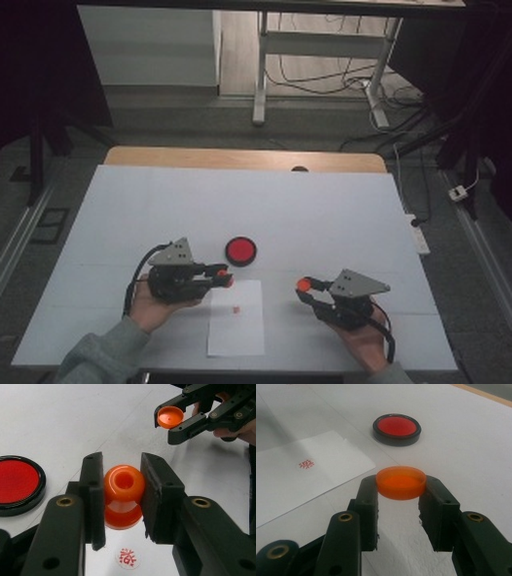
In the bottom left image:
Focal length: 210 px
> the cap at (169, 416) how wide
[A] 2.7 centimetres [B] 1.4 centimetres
A
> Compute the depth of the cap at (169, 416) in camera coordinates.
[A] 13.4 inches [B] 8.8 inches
B
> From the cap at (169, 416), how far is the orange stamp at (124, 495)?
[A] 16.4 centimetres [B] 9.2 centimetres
A
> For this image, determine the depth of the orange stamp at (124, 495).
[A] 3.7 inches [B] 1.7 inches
A
